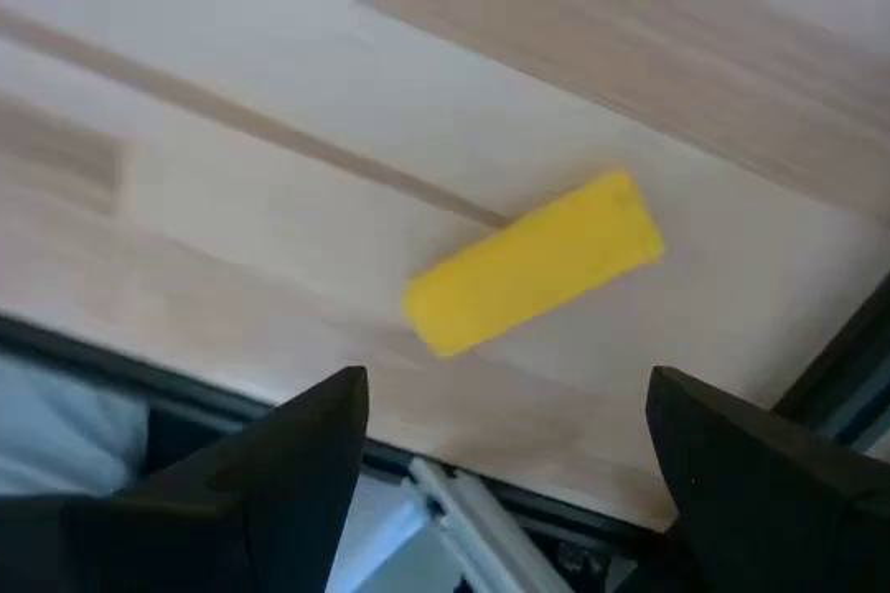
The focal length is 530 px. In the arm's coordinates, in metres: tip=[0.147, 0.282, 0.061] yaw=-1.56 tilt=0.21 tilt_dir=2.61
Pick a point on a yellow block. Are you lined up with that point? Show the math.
Yellow block: at (587, 238)
Going straight down, the gripper lands at: (516, 264)
Error right in the image ~ 0.020 m
Error up in the image ~ 0.008 m
Image right, in the arm's axes = (cos(yaw), sin(yaw)) = (cos(-1.56), sin(-1.56)) = (0.011, -1.000)
Image up, in the arm's axes = (-sin(yaw), cos(yaw)) = (1.000, 0.011)
Move = error right * image right + error up * image up = 0.020 * (0.011, -1.000) + 0.008 * (1.000, 0.011) = (0.008, -0.020) m
Target = tip + move = (0.147, 0.282) + (0.008, -0.020) = (0.155, 0.262) m
Distance to move = sqrt(0.008**2 + (-0.020)**2) = 0.022 m
Lined up (within 0.02 m)? 0.022 >= 0.02, so no
